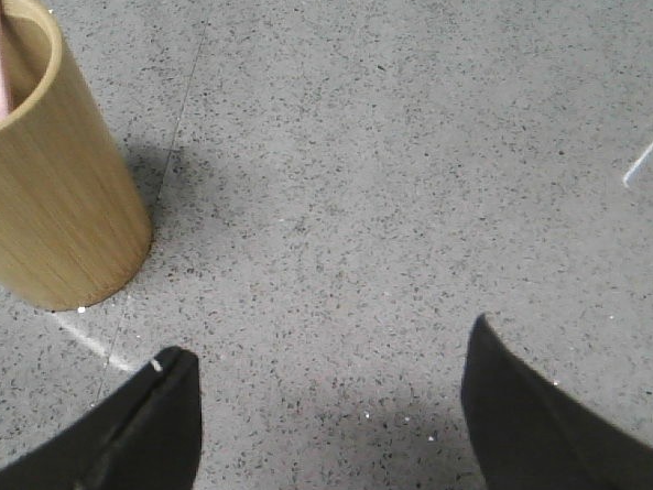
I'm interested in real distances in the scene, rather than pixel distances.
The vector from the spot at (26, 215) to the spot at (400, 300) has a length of 17.8 cm.
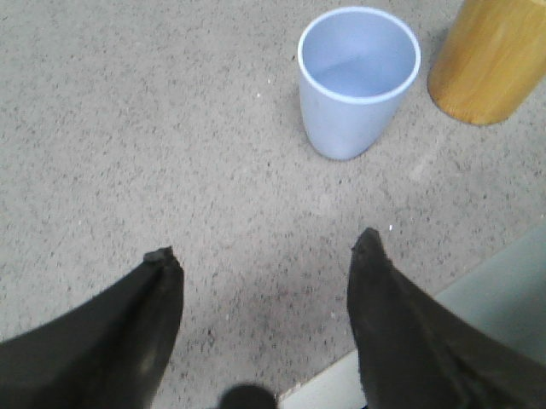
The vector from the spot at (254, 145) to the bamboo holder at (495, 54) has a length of 19.4 cm.
